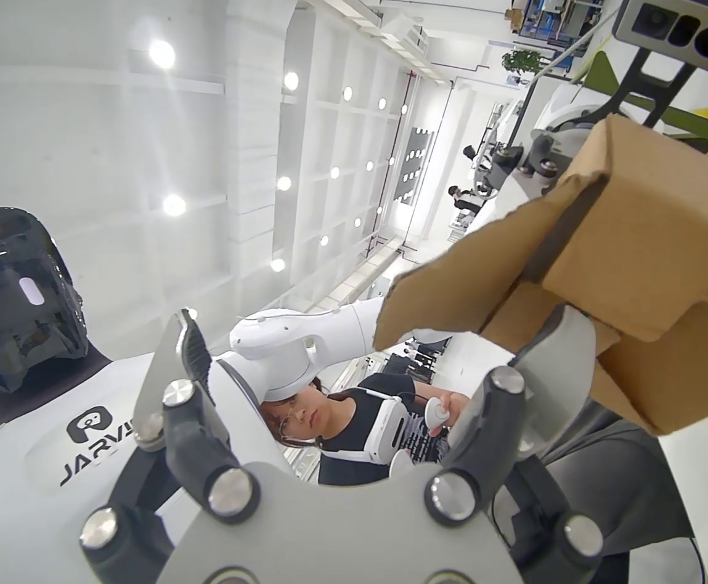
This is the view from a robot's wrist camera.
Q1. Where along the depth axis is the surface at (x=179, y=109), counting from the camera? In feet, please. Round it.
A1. Somewhere near 10ft.

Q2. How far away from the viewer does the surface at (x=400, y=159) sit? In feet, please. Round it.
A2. 19ft or so.

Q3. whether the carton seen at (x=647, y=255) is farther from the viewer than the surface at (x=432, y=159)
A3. no

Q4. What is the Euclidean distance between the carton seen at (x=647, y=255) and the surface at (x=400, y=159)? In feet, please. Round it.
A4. Estimated: 21ft.

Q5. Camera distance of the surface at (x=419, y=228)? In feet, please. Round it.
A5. It's roughly 20ft from the lens.

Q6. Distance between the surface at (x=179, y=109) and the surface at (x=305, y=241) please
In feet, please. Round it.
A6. Close to 8ft.

